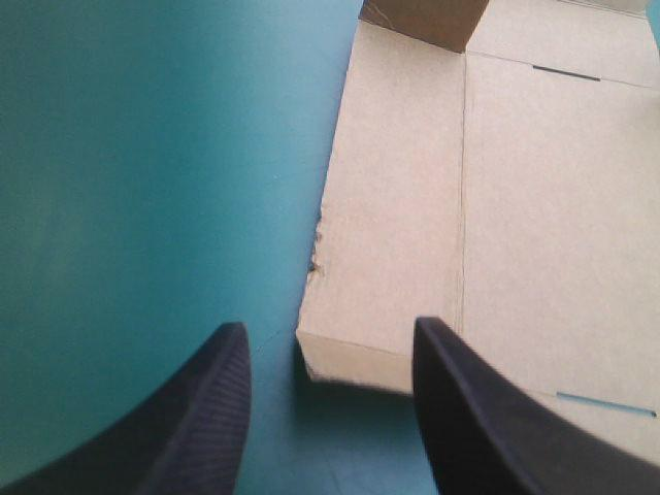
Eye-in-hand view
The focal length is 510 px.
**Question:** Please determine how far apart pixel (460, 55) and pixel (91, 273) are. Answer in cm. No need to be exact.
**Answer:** 33 cm

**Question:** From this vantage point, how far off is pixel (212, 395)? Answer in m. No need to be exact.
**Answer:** 0.09 m

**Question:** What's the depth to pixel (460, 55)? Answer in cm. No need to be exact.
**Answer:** 43 cm

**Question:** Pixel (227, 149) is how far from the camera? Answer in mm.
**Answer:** 359 mm

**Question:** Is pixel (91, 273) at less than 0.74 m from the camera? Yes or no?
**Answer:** Yes

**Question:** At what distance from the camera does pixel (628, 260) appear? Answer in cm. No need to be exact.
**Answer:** 35 cm

